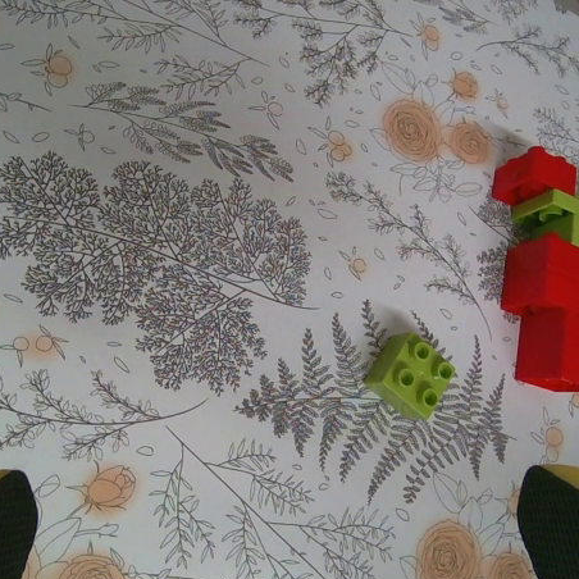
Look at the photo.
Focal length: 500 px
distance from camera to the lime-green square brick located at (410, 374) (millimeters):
242
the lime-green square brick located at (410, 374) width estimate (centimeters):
3.5
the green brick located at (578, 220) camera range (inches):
11.0
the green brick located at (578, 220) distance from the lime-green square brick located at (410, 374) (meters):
0.140
